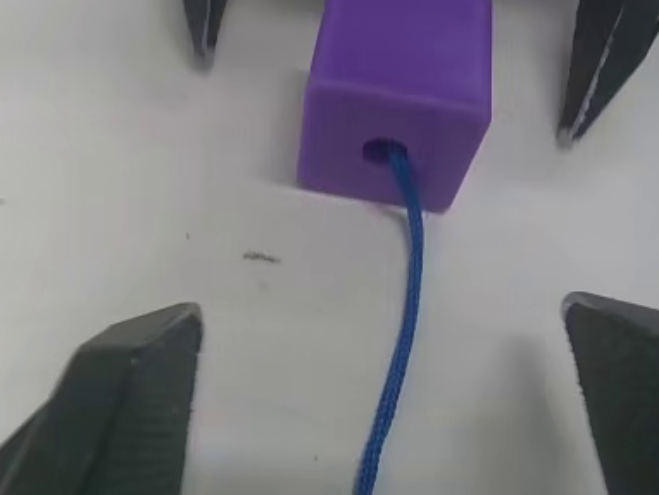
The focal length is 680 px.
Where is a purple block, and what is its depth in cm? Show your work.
Pixel: (402, 61)
Endpoints: (310, 74), (490, 106)
Span in the image = sqrt((490 - 310)^2 + (106 - 74)^2) = 183 px
Actual span: about 2.8 cm
Distance = focal length * actual span / span in the image = 680 * 2.8 / 183 = 10.4 cm
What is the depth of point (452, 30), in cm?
10.3
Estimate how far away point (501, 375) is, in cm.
11.2
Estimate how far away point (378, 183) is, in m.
0.118
